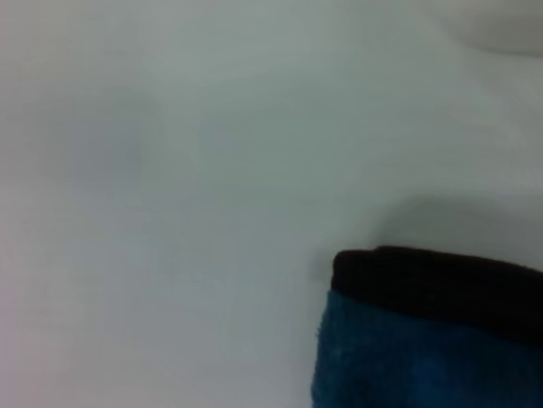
Euclidean the point at (251, 67)–the bare table @ (150, 130) (millimetres): 35
distance camera to the point at (111, 115) (millimetres): 203
the point at (258, 109) depth from viewpoint (millimetres): 201
